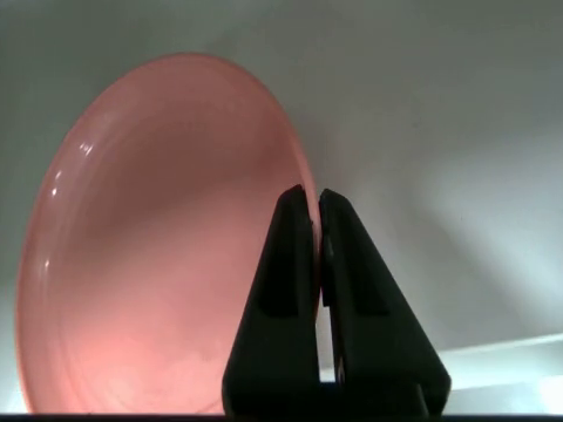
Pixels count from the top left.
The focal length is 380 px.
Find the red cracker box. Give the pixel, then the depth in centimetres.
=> I can't spot any red cracker box.
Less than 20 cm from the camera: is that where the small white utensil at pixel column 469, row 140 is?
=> I'd need a view that shows the small white utensil, and this one doesn't.
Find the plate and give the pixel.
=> column 161, row 245
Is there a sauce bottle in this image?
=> No
